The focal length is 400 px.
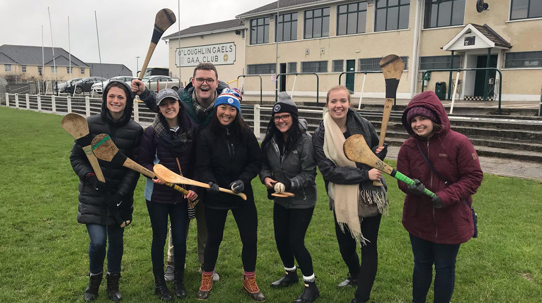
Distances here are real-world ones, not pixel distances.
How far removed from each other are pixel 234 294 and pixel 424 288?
1.58m

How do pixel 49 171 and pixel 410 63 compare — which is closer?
pixel 49 171

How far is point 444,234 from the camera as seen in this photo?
265cm

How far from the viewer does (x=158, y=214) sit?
3.24 metres

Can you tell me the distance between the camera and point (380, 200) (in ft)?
9.89

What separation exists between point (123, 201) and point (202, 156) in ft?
2.35

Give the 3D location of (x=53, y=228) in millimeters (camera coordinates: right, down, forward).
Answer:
(-2736, 965, 4984)

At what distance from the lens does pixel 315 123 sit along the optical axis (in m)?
12.6

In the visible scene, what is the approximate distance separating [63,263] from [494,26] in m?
19.5

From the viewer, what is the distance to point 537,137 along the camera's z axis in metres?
9.10

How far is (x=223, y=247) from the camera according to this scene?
14.9ft

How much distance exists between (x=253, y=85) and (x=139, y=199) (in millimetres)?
22658

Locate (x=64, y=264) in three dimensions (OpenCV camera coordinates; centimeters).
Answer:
(-208, 113, 397)

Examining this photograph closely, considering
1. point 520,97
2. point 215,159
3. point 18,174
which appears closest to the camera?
point 215,159

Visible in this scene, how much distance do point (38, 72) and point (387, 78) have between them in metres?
68.6

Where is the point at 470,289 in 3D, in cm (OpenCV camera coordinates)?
(176, 122, 348)

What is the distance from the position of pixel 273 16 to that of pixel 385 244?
953 inches

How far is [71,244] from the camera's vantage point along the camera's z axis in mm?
4453

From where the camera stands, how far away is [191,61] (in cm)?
3294

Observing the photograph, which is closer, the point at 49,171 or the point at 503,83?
the point at 49,171

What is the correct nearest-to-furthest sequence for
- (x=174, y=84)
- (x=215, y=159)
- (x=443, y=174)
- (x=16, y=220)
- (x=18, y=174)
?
(x=443, y=174) → (x=215, y=159) → (x=16, y=220) → (x=18, y=174) → (x=174, y=84)

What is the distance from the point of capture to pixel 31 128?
1436 cm

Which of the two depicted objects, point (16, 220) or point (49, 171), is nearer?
point (16, 220)
